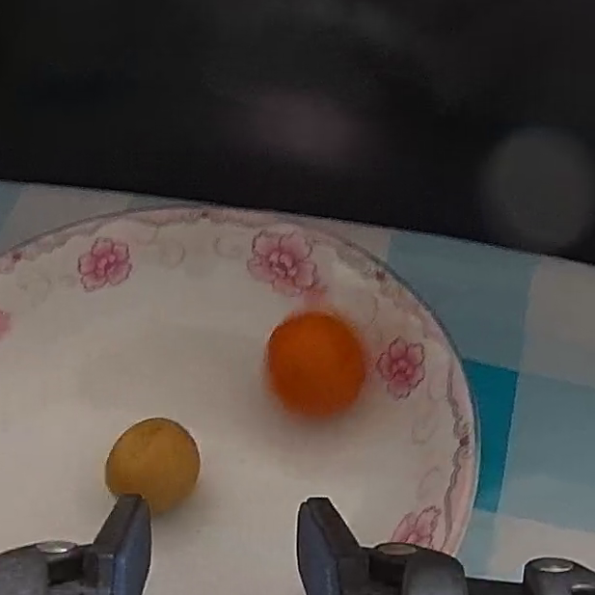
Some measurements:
[request] I want a half-size crop that excludes the small yellow fruit seen at (155,459). Which half do I discard, left or right?
[reply] left
[request] Suppose a detector swapped the horizontal pixel positions of the small yellow fruit seen at (155,459) and the small orange seen at (315,359), with x growing rightward. Would the x-value it gives the small yellow fruit seen at (155,459) be too small or too large?
[reply] too large
